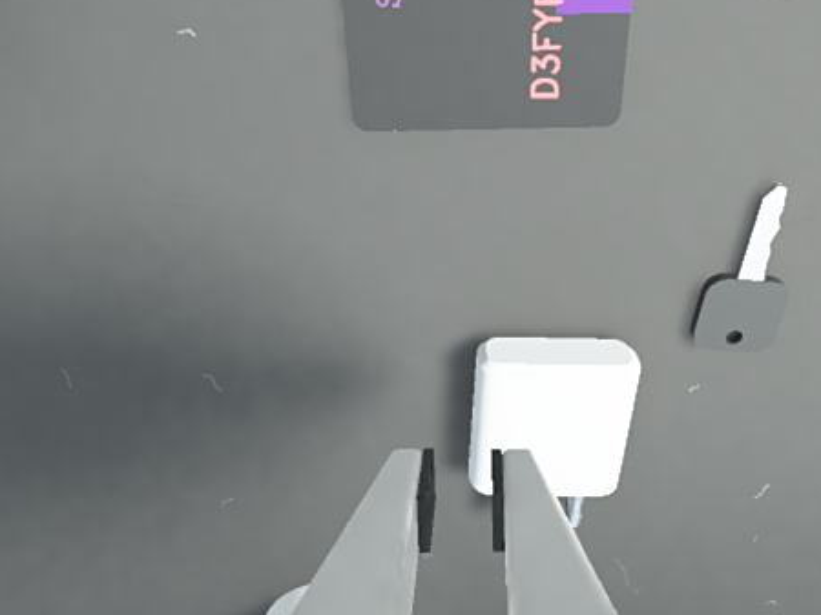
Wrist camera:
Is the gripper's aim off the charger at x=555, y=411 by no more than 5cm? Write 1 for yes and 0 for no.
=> 1
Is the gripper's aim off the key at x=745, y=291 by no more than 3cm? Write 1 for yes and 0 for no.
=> 0
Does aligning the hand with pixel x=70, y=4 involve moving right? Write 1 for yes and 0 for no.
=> 0
